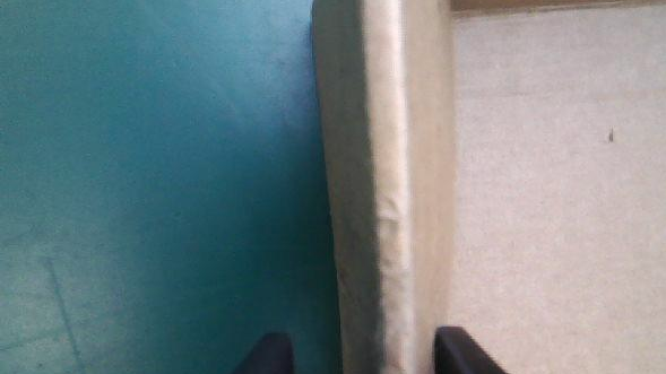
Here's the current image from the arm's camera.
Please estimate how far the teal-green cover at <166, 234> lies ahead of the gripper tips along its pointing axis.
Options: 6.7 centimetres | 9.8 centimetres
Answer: 6.7 centimetres
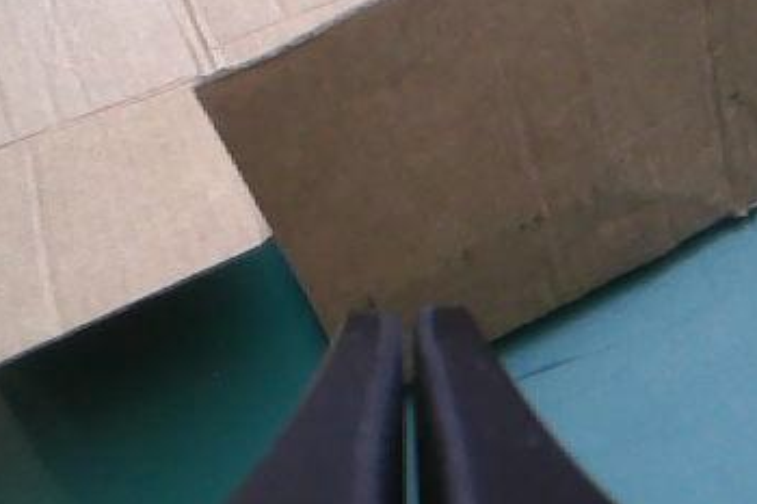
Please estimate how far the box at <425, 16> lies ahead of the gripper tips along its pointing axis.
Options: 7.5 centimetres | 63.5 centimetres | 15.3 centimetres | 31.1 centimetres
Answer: 7.5 centimetres
